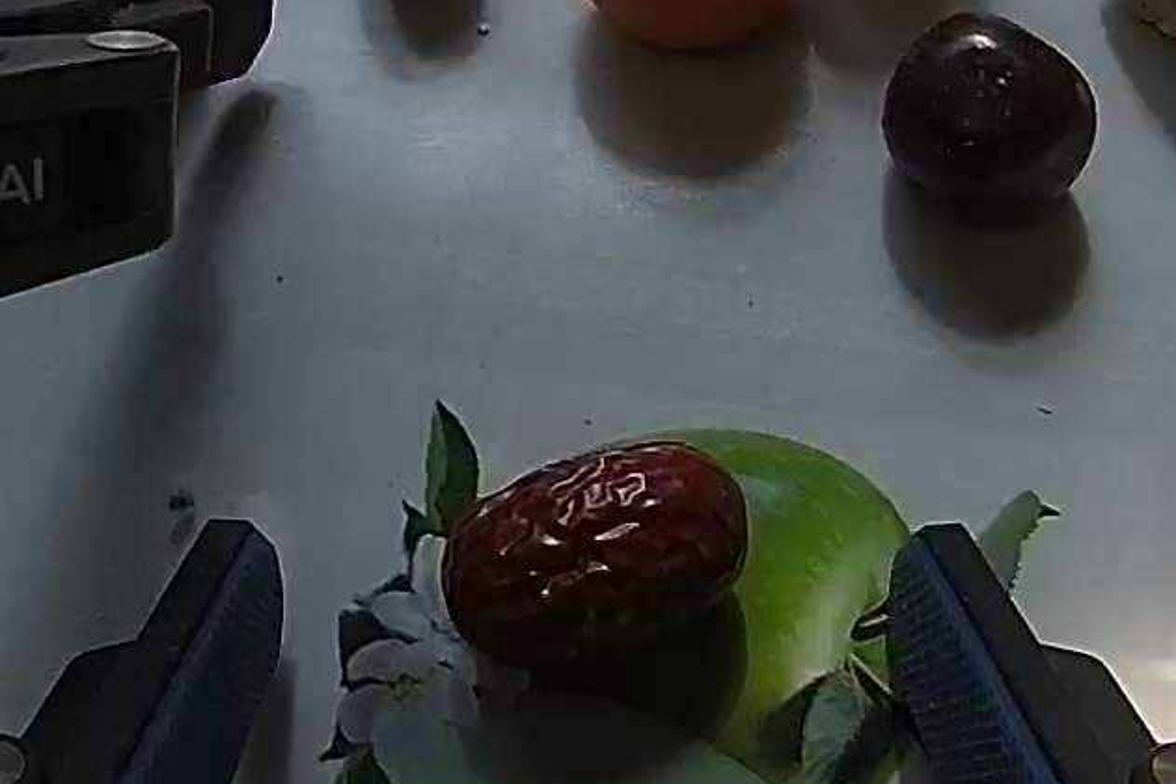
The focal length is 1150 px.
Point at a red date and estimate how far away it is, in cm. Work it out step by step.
Location: (593, 552)
Endpoints: (456, 628), (738, 487)
Apparent span = sqrt((738 - 456)^2 + (628 - 487)^2) = 315 px
Real span ≈ 3.2 cm
Distance from the camera = focal length * real span / apparent span = 1150 * 3.2 / 315 = 11.7 cm
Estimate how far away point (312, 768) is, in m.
0.116
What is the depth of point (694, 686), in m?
0.117
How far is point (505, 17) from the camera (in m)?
0.166
